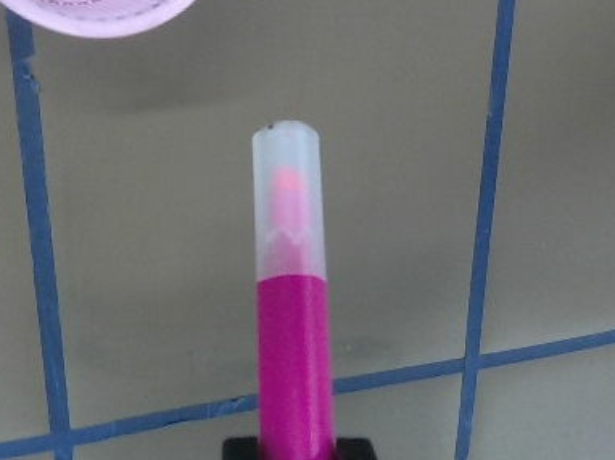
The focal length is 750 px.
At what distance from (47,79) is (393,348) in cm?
24.0

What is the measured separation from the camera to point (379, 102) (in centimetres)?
37.9

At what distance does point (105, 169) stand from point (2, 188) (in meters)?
0.05

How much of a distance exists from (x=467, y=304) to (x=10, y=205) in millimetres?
260

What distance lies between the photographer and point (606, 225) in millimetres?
464

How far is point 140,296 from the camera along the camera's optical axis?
1.197 feet

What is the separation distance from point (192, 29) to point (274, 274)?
201 millimetres

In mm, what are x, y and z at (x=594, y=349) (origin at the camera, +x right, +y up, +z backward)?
(182, -76, -495)

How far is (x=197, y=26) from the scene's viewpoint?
0.33 metres

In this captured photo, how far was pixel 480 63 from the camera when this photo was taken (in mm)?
395

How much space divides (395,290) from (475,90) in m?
0.12

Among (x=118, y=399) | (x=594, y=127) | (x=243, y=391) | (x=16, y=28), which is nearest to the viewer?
(x=16, y=28)

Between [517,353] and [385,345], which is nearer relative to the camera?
[385,345]

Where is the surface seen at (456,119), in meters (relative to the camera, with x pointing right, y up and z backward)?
(0.078, 0.058, -0.400)

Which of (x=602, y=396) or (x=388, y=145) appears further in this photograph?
(x=602, y=396)

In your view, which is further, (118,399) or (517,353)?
(517,353)

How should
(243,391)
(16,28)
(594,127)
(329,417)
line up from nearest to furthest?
(329,417) → (16,28) → (243,391) → (594,127)

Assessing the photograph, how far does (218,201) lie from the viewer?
1.195ft

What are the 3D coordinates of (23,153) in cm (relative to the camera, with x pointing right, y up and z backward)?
(-12.5, 3.4, -32.1)

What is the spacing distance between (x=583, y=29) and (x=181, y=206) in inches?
9.25

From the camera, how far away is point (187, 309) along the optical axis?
14.84 inches

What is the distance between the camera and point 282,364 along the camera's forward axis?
0.506 ft

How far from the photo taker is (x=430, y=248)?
1.381 feet
